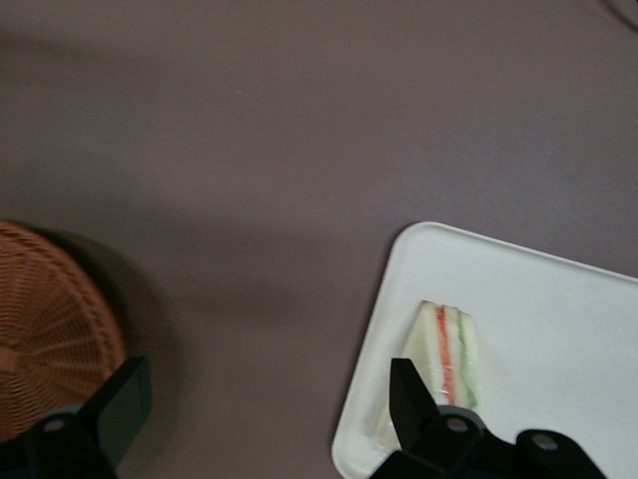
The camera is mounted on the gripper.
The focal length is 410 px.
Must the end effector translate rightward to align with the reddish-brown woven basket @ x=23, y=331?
No

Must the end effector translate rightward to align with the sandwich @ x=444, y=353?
Yes

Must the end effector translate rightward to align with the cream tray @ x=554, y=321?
Yes

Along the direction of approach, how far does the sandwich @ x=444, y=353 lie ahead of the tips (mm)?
I'd say 202 mm.

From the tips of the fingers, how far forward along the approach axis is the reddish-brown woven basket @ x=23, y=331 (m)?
0.238 m along the approach axis.

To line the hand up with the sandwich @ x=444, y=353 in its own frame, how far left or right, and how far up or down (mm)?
You'd move 145 mm right and 96 mm down.

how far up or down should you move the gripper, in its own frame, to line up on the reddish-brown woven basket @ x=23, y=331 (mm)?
It's 88 mm down.

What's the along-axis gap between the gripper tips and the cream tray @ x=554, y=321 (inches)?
7.9 in in the pointing direction.

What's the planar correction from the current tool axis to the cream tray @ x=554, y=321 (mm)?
It's 245 mm right and 65 mm down.

